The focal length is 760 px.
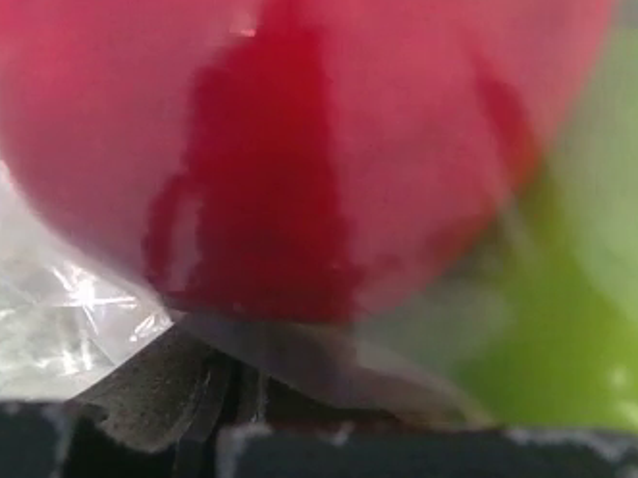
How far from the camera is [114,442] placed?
4.1 centimetres

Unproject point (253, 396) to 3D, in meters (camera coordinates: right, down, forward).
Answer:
(-0.007, 0.017, 0.083)

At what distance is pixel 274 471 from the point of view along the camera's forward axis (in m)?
0.03

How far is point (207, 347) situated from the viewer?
0.10 m

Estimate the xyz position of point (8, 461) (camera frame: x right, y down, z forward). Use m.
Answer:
(-0.013, 0.010, 0.033)

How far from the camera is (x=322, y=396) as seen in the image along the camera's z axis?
85mm

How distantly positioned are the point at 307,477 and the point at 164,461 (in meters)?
0.01

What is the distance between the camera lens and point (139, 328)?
19.6cm

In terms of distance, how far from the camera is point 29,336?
0.644 ft

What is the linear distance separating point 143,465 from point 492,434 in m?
0.02

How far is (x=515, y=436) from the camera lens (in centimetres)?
3.4

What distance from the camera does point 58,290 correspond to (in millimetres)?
184

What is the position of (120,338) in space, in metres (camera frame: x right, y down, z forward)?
(-0.052, 0.026, 0.199)

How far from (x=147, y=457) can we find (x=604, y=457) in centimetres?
2.3

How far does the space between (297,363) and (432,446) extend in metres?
0.06

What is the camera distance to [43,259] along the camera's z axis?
0.18m
